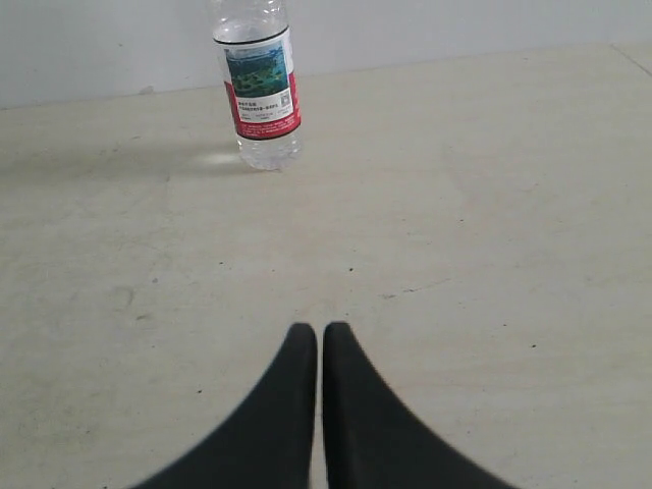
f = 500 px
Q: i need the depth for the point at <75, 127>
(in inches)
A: 23.6 in
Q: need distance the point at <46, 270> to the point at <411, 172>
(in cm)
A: 31.4 cm
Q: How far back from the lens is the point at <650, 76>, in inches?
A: 21.6 in
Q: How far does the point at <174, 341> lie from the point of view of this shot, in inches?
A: 13.0 in
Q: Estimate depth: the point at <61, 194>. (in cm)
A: 48.6 cm
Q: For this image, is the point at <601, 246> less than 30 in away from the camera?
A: yes
